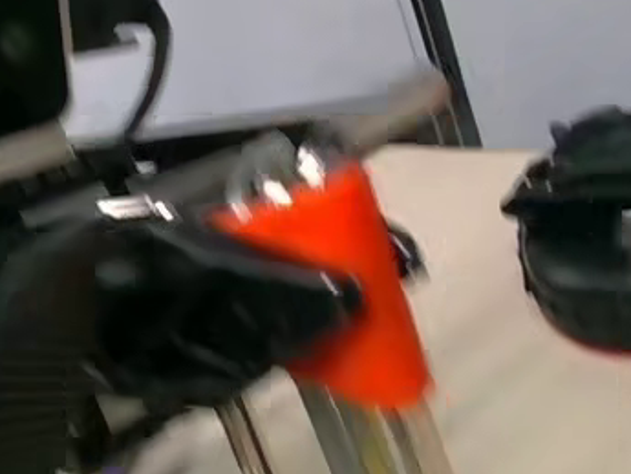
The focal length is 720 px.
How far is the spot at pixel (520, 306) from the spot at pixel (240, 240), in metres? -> About 0.403 metres
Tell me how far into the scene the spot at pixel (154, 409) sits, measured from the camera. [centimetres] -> About 15.4 centimetres
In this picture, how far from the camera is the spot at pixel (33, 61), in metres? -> About 0.150 metres
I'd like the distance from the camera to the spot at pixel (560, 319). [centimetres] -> About 43.2 centimetres
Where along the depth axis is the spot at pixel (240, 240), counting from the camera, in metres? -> About 0.109 metres
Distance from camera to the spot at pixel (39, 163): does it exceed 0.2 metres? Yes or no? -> No
